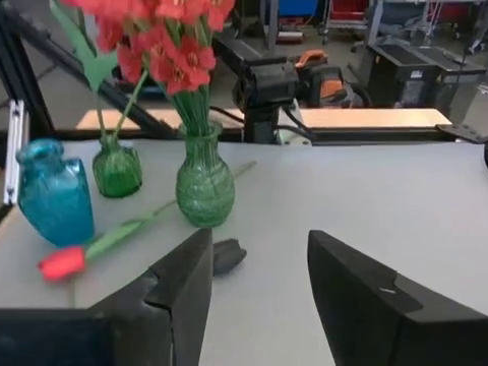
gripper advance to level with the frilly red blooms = 16.2 centimeters.
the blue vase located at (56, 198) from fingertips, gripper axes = 19.7 centimeters to the left, then 7.9 centimeters down, then 22.1 centimeters forward.
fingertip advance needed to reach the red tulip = 19.8 centimeters.
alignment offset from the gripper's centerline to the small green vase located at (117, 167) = 17.0 centimeters to the left, then 8.0 centimeters down.
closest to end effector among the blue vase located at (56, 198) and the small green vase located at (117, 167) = The blue vase.
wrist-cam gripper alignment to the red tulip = 18.9 centimeters to the left, then 14.2 centimeters down.
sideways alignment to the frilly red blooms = 6.0 centimeters to the left.
